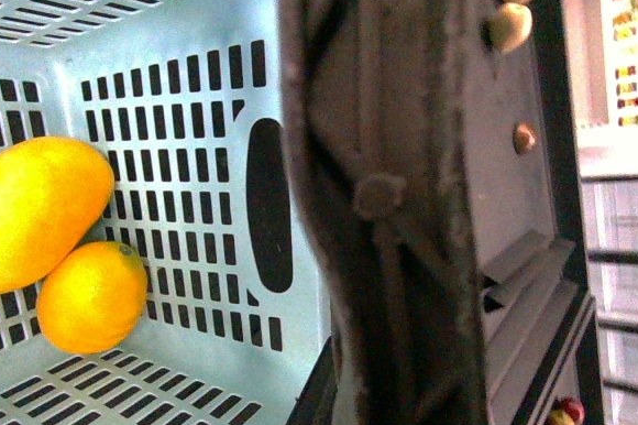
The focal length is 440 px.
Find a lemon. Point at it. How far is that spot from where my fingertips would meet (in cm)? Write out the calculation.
Where the fingertips would meet: at (356, 349), depth ~ 10.2 cm
Lemon: at (90, 296), depth ~ 28.2 cm
Forward = object depth - fingertip depth = 28.2 - 10.2 = 18.0 cm
Right of the fingertips ~ -15.5 cm
Down from the fingertips ~ 0.4 cm
Straight-line distance = sqrt(forward**2 + right**2 + down**2) = sqrt(18.0**2 + (-15.5)**2 + 0.4**2) = 23.8 cm
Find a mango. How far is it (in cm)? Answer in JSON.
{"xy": [26, 213], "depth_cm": 24.7}
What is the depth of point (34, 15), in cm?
23.0
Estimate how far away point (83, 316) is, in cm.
28.4
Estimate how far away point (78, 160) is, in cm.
27.3
